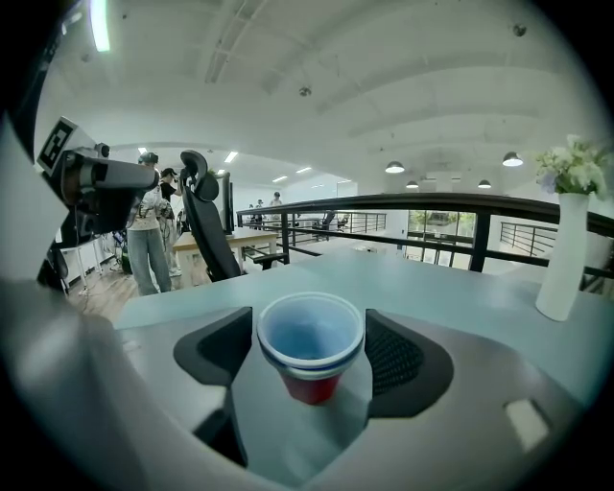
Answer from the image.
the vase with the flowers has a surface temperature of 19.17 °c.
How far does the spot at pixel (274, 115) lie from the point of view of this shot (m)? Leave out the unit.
2.56

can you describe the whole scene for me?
a gripper is at a pale blue-green table with some stacked cups between its jaws and a vase of flowers off to the right. behind it there's a dark railing, an office chair, a desk and a few people standing around. it's a bright indoor space with a white ceiling and hanging lamps.

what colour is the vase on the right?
white

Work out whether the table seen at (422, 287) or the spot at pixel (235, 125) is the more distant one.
spot at pixel (235, 125)

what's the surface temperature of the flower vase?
19.17 °c

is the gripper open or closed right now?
open, with cups between the jaws

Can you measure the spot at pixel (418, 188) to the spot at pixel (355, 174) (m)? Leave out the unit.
2.81

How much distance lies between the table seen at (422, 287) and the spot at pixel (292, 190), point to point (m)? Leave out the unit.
6.88

